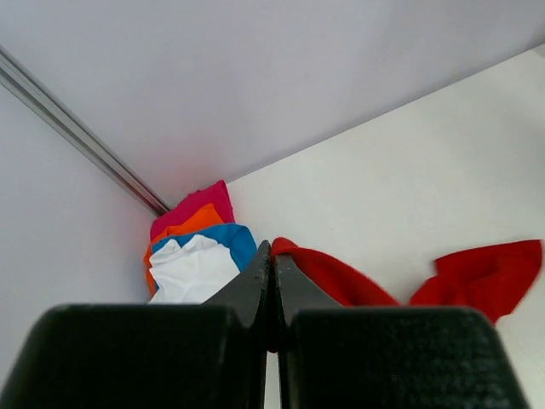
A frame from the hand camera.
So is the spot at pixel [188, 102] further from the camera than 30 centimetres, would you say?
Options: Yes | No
Yes
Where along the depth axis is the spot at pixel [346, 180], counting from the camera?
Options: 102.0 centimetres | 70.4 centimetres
70.4 centimetres
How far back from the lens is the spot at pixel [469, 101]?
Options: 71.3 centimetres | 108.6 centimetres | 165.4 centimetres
71.3 centimetres
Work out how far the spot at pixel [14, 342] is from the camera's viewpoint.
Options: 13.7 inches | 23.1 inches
13.7 inches
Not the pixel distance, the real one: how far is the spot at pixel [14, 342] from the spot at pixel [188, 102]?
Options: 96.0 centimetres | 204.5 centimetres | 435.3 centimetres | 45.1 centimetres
45.1 centimetres
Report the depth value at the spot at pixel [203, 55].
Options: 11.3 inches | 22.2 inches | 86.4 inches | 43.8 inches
22.2 inches
